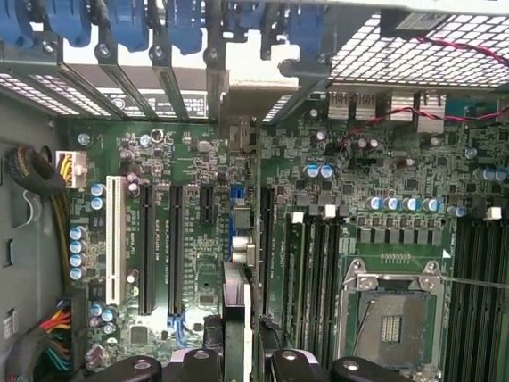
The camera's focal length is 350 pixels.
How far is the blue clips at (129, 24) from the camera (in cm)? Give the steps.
Actual size ≈ 1.3 cm
Edge pixels: (110, 28), (147, 22)
Apparent size = √((147 − 110)² + (28 − 22)²) = 37 px
Depth = focal length × actual size / apparent size = 350 × 1.3 / 37 = 12.3 cm
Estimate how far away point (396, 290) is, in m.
0.25
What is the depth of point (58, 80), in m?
0.15
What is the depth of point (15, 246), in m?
0.19
